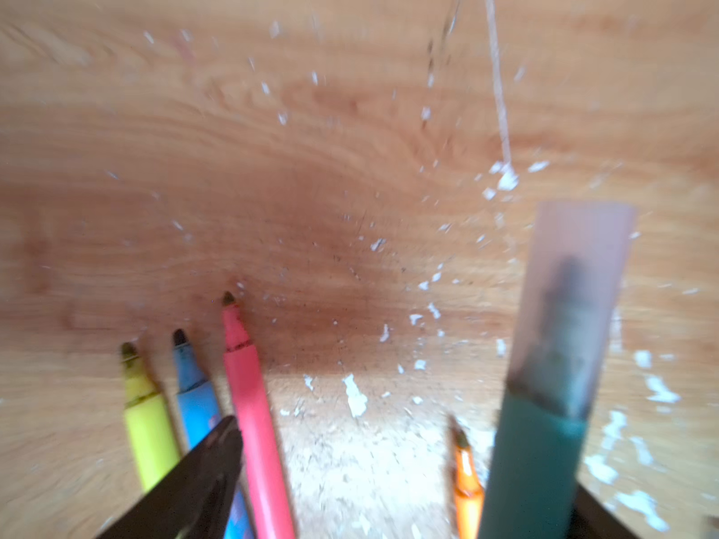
Euclidean the surface at x=113, y=249–the surface at x=501, y=96	224mm
3D distance between the surface at x=417, y=145 and the surface at x=210, y=290	132mm
the surface at x=14, y=320 to the surface at x=142, y=73 straight line	128mm
the surface at x=113, y=249 depth value	150mm
the surface at x=210, y=290 z-depth	154mm
depth to the surface at x=417, y=145	168mm
the surface at x=694, y=276 distance from lens	180mm
